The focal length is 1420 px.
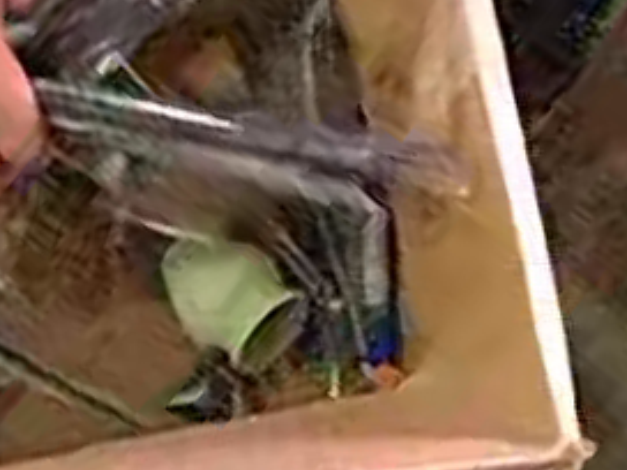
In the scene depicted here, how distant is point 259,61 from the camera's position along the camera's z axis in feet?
2.573

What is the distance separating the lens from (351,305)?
2.386 feet

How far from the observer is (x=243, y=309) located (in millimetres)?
713

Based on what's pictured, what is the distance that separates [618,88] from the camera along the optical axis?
1.328m

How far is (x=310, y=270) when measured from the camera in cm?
71.8

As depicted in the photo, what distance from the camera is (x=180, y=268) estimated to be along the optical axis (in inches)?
28.60

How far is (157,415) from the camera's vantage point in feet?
2.484

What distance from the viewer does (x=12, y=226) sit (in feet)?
2.174
